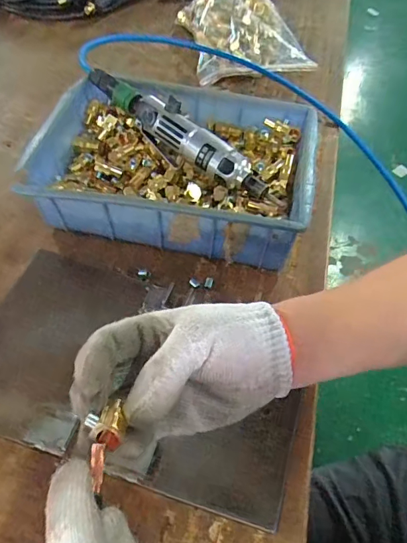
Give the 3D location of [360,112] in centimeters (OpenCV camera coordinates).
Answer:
(69.7, -70.6, 190.9)

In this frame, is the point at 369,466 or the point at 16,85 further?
the point at 16,85

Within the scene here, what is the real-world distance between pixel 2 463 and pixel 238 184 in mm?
338

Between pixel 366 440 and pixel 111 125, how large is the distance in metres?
1.04

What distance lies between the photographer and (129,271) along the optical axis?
18.39 inches

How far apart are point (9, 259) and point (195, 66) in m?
0.44

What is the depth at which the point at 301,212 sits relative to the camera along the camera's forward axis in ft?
1.40

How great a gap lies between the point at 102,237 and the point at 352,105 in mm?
1952

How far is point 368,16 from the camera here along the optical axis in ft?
7.89

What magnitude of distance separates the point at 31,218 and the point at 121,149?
0.13 meters

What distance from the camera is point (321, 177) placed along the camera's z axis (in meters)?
0.58

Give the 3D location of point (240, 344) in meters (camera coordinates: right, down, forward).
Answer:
(0.024, 0.048, 0.280)

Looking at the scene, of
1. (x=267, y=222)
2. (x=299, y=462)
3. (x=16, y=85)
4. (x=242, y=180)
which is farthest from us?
(x=16, y=85)

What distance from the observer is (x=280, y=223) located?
405mm

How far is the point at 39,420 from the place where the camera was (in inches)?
13.84

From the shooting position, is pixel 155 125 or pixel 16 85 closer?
pixel 155 125

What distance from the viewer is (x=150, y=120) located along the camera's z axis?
1.582ft

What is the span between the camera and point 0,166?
54.3 cm

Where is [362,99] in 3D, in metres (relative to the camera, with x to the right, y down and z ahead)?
(0.732, -0.793, 1.980)

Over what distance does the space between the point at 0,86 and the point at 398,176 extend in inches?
61.71

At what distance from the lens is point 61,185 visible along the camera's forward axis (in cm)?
47.4

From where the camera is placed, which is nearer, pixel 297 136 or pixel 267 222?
pixel 267 222

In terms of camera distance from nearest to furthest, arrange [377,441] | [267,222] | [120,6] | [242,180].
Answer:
[267,222], [242,180], [120,6], [377,441]
